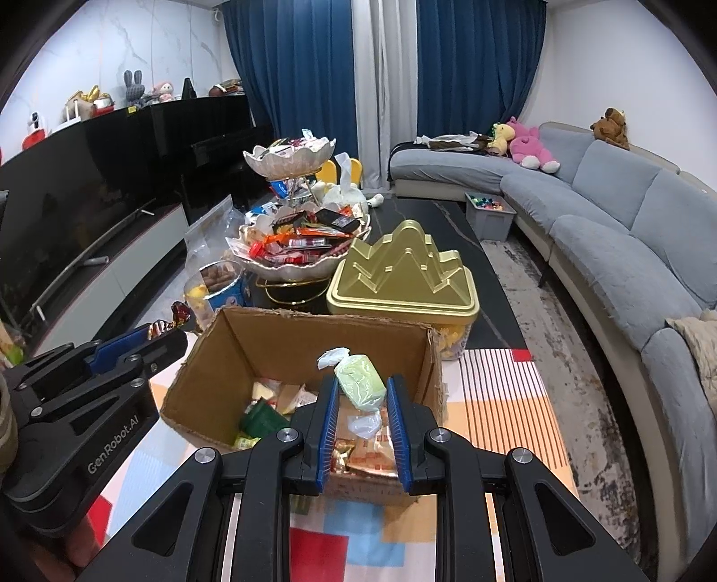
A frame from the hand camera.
(1) Checking: how far is the cardboard box seen at (247, 344) from my camera right now? Reply in plain English.
Solution: Estimated at 32.2 cm.
(2) Checking: how far is the pale green snack seen at (359, 380) from my camera right now? Reply in plain English.
Solution: Estimated at 12.4 cm.
(3) Looking at this picture, how long is the pale green snack seen at (359, 380)? Reply in plain English.
Solution: I'd guess 2.9 cm.
(4) Tell me how wide the pale green snack seen at (359, 380) is. Reply in plain English.
Solution: That'd be about 1.8 cm.
